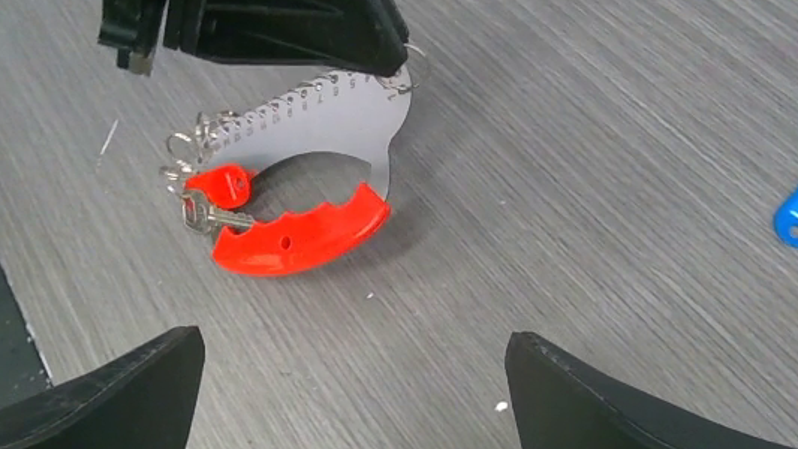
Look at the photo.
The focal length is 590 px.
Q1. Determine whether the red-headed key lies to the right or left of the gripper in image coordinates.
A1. Left

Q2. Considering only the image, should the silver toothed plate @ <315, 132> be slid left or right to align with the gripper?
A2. Right

